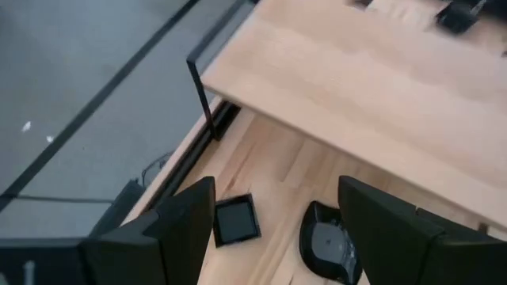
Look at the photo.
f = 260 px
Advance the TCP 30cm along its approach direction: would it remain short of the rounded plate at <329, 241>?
No
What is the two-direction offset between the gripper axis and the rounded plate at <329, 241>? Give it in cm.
Right: 8.4cm / down: 17.4cm
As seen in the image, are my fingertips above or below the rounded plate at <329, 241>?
Above
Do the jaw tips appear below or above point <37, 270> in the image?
Above
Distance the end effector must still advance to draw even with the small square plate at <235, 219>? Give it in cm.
21.0cm
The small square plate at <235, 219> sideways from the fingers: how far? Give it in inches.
Left: 1.5in
